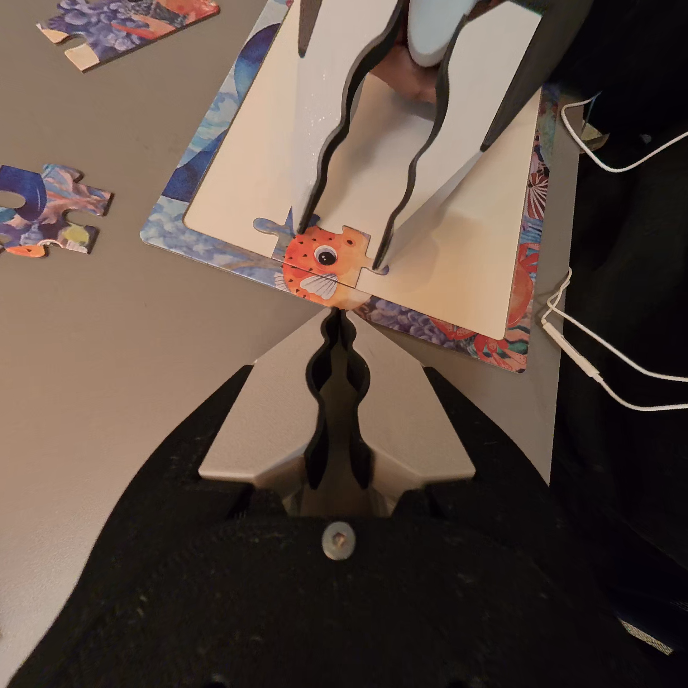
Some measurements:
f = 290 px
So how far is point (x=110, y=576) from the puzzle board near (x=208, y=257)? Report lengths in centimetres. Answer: about 13.0 cm
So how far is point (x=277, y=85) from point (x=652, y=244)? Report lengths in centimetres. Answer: about 23.9 cm
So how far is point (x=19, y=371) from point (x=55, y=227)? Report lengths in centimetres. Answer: about 6.6 cm
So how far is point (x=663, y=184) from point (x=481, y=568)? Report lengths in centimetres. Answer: about 25.8 cm
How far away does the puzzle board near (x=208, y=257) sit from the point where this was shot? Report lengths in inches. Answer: about 5.7 in
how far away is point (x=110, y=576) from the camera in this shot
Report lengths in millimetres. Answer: about 49 mm
